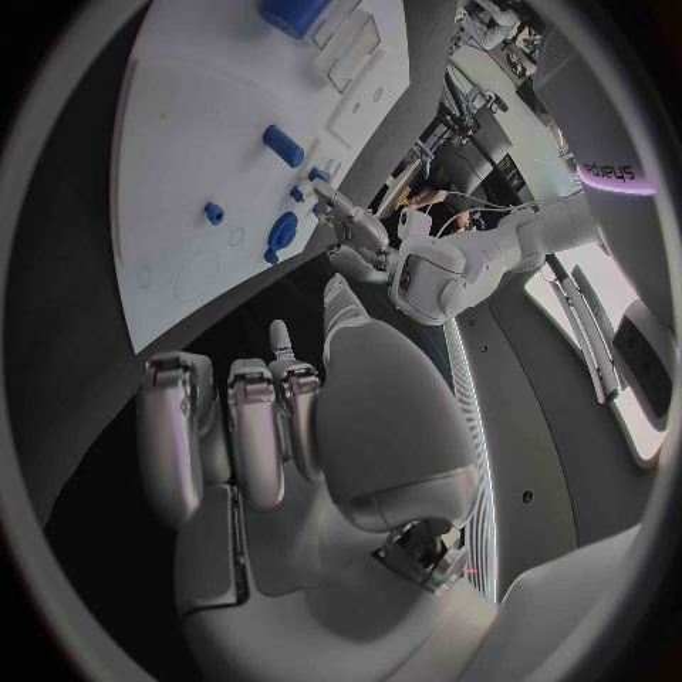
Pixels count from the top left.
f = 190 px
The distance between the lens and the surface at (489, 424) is 129cm.
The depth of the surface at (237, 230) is 20cm.
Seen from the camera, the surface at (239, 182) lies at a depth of 14cm.
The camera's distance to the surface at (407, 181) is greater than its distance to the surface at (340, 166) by 117cm.
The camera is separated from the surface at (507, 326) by 162cm.
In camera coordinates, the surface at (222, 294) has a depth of 27cm.
